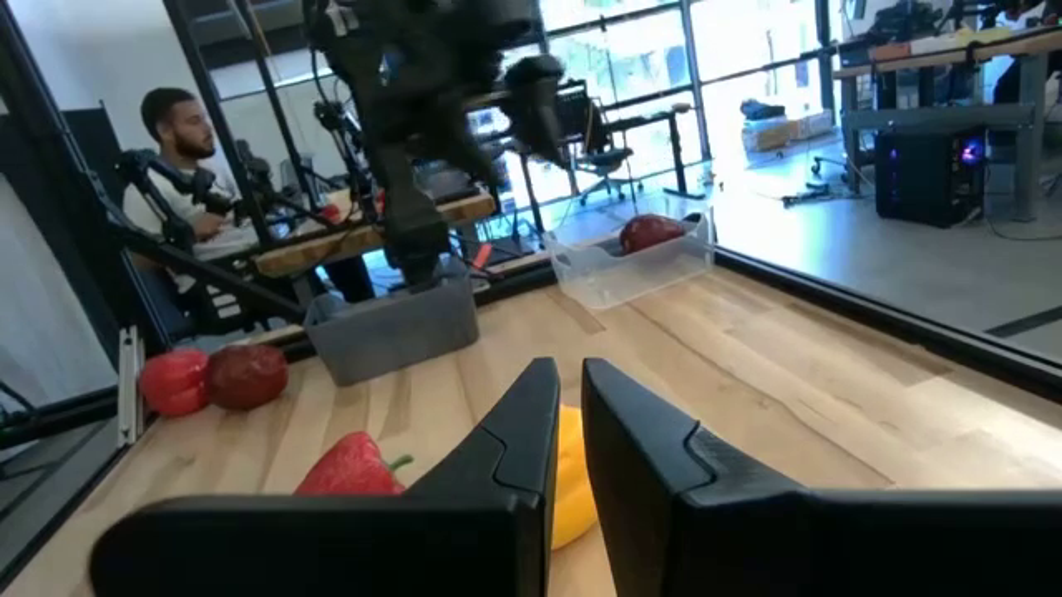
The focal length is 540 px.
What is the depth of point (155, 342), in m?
0.71
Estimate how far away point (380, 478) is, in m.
0.35
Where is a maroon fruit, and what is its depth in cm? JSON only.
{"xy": [249, 367], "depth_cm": 61.1}
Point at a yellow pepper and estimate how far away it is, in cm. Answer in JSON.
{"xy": [573, 498], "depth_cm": 31.7}
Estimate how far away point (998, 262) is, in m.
2.38
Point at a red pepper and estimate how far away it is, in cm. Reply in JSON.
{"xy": [352, 471], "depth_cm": 34.6}
